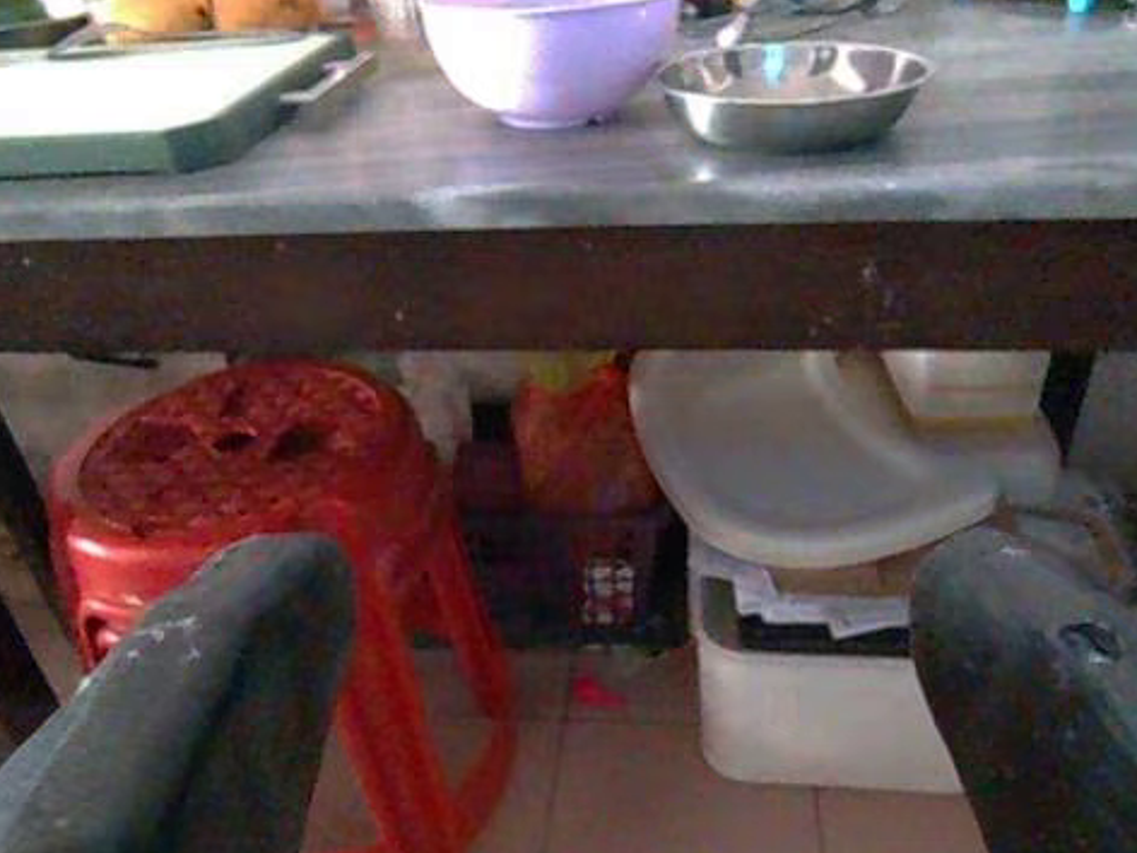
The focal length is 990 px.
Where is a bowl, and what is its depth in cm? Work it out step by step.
Pixel: (550, 51)
Endpoints: (439, 61), (674, 39)
Apparent size = sqrt((674 - 439)^2 + (61 - 39)^2) = 236 px
True size: about 11.7 cm
Distance from the camera = focal length * true size / apparent size = 990 * 11.7 / 236 = 49.1 cm
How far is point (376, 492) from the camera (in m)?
0.71
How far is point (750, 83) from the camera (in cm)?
49.1
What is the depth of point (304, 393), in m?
0.79
